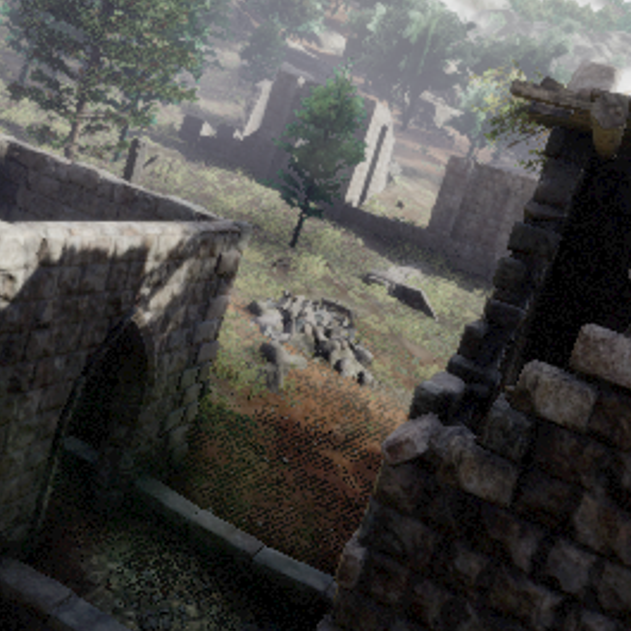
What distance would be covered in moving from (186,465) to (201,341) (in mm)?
2715

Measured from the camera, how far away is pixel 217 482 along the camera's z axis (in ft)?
48.5

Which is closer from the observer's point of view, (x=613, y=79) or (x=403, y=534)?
(x=403, y=534)

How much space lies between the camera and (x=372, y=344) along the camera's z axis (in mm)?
26260

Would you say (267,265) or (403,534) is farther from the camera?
(267,265)

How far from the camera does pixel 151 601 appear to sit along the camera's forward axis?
11.6 m

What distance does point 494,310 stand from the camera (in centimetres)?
905

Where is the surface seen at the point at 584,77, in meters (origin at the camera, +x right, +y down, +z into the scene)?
(3.42, -3.07, 9.52)

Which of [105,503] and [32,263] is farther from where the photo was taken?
[105,503]

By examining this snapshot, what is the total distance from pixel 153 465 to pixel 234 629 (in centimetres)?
330

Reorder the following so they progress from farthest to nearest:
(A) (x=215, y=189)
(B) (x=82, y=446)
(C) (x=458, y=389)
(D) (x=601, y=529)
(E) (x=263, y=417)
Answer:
(A) (x=215, y=189), (E) (x=263, y=417), (B) (x=82, y=446), (C) (x=458, y=389), (D) (x=601, y=529)

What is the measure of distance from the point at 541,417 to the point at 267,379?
13849mm

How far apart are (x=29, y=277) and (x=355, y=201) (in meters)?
38.4

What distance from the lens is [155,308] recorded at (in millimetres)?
11739

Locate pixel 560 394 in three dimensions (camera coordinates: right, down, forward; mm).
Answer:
(1882, 571, 6023)

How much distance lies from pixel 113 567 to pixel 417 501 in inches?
275

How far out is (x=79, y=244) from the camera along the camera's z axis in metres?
9.49

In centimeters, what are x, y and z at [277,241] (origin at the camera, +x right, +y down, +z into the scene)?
(-170, -335, 3293)

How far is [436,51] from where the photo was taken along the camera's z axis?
76.8m

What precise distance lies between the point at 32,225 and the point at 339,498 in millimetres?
9780

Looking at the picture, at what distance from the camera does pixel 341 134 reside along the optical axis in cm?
3110

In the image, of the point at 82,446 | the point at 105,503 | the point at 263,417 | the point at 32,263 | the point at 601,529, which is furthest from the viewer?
the point at 263,417

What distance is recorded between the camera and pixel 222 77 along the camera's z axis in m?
74.7
